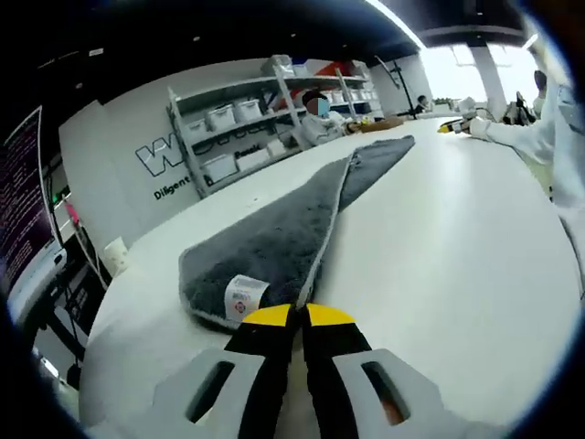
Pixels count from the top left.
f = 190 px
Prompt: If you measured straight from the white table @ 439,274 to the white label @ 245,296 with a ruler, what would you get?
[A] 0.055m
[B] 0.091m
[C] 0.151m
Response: [C]

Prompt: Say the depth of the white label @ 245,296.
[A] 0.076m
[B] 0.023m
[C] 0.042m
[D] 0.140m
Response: [D]

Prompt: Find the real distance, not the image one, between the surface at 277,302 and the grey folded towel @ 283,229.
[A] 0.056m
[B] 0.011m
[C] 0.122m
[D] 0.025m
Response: [C]

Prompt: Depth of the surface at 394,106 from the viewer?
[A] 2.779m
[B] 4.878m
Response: [B]

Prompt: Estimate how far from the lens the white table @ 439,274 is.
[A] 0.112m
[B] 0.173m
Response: [A]

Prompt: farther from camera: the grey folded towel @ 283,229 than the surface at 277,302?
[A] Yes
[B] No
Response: [A]

